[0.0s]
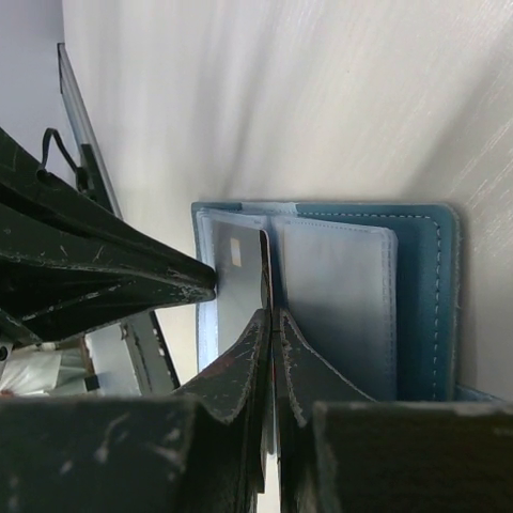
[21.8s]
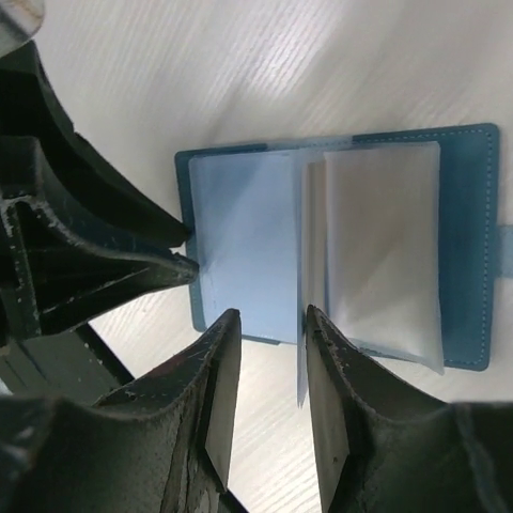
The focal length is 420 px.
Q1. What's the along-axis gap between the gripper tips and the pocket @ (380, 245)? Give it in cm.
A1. Roughly 4.5 centimetres.

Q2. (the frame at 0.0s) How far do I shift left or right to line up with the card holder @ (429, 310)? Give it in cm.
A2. Right: 3.6 centimetres.

